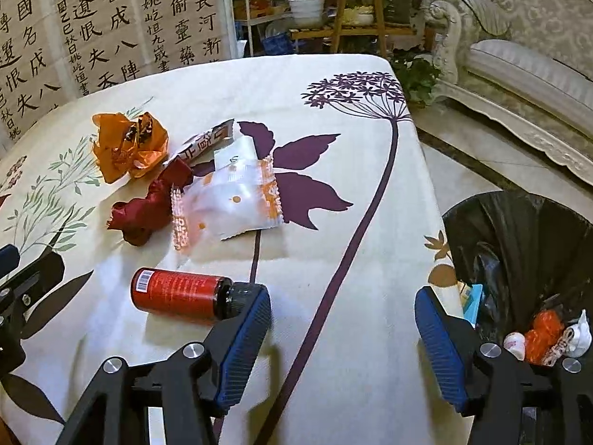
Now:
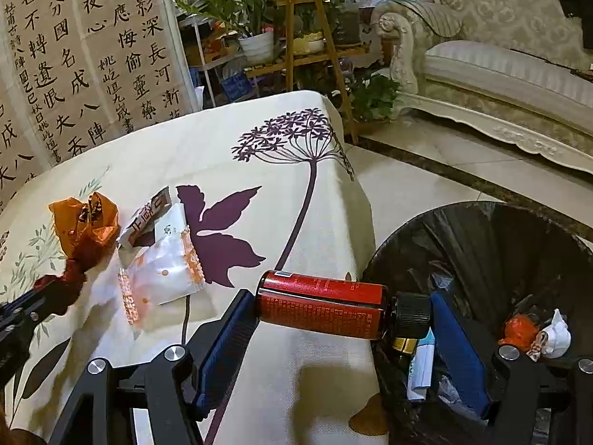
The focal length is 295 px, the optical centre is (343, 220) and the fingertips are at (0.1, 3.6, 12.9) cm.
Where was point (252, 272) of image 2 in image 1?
[339, 217]
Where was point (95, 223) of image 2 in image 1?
[142, 145]
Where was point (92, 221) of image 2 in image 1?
[139, 143]
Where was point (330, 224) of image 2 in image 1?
[417, 182]
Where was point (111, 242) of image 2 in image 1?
[156, 168]
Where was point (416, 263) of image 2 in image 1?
[466, 241]
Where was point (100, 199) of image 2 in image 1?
[151, 121]
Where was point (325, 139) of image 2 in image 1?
[401, 102]
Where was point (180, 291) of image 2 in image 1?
[251, 223]
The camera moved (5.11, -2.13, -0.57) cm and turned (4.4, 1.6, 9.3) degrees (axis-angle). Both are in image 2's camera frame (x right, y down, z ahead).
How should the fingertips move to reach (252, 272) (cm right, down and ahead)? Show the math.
Match in image 1: (339, 217)
Lens distortion: small
Without the rotation = (339, 217) rotated by (-4.4, -1.6, -9.3) degrees = (332, 241)
Shift in x = 332 − 252 = 80 px
Pixels from centre = 332 − 343 = -11 px
Depth = (focal length × move right − pixels from centre × move ahead) ÷ shift = (295 × 5.11 − (-11) × (-0.57)) ÷ 80 = (1507.45 − 6.27) ÷ 80 = 1501.18 ÷ 80 = 18.8 cm
Right of the camera ≈ -6.1 cm
Down from the camera ≈ 3.5 cm
From the fingertips = (right, down, depth) − fingertips = (-6.1, 3.5, 18.8) − (0.1, 3.6, 12.9) = (-6.2, -0.1, 5.9) cm
If I closed now, would that point be between the fingertips? no
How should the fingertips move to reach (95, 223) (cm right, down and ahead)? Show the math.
Match in image 1: (142, 145)
Lens distortion: too large to triangulate
Depth by eye ≈ 19.6 cm
Right of the camera ≈ -22.4 cm
Down from the camera ≈ 0.3 cm
From the fingertips = (right, down, depth) − fingertips = (-22.4, 0.3, 19.6) − (0.1, 3.6, 12.9) = (-22.5, -3.3, 6.7) cm
If I closed now, would that point be between the fingertips? no
